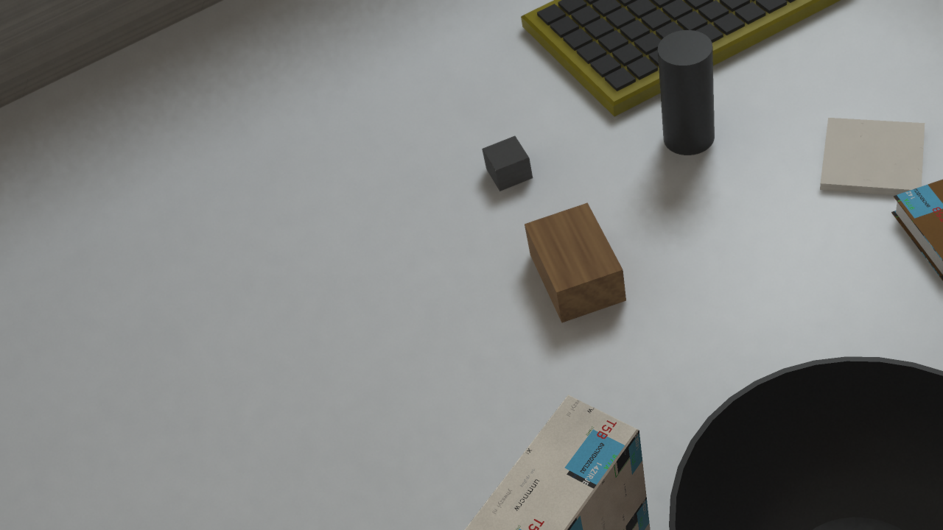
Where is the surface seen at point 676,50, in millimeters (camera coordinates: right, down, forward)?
(133, -139, 826)

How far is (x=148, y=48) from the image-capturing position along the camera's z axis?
41.50 inches

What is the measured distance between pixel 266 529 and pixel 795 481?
0.979ft

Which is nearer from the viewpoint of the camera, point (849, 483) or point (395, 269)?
point (849, 483)

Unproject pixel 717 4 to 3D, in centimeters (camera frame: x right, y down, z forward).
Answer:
(18.3, -19.4, 94.9)

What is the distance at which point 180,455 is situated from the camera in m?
0.78

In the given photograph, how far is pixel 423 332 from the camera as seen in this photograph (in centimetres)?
81.2

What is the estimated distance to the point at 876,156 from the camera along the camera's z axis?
2.755 feet

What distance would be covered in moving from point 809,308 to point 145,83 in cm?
55.6

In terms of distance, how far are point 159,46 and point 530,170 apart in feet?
1.19

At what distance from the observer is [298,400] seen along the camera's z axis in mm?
793

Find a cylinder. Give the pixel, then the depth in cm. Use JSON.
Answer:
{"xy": [686, 91], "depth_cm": 83.2}

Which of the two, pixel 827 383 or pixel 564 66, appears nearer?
pixel 827 383

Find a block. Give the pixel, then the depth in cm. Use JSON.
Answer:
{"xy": [575, 262], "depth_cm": 79.0}

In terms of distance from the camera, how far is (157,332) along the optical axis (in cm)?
84.8

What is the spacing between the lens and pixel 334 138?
94.5 centimetres

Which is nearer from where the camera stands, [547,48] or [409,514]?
[409,514]

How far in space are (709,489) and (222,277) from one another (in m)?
0.38

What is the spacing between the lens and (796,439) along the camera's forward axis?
2.240ft
